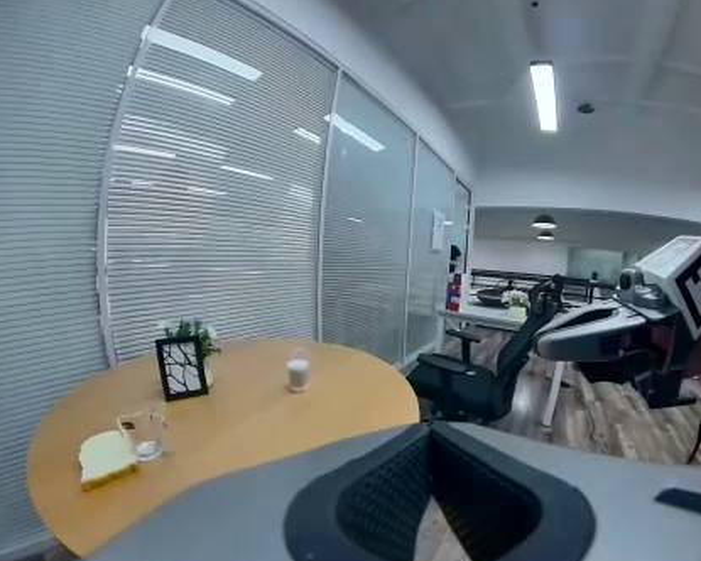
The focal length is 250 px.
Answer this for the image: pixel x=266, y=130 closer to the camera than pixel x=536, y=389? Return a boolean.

True

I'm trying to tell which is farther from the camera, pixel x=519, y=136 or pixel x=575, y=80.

Pixel x=519, y=136

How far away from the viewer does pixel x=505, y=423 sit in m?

1.43 m

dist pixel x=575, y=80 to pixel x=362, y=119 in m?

2.42 m

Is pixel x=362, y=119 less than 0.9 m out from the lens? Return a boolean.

False

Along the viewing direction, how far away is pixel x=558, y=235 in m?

3.60 m

